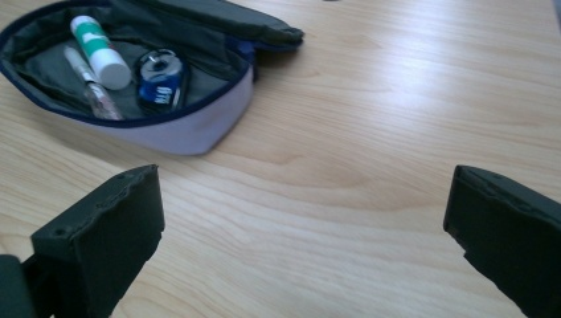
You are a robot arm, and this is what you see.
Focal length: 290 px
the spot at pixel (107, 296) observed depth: 62 mm.
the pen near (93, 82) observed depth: 233 mm.
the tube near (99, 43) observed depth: 250 mm.
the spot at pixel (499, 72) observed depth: 263 mm.
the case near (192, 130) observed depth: 201 mm.
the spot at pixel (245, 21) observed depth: 237 mm.
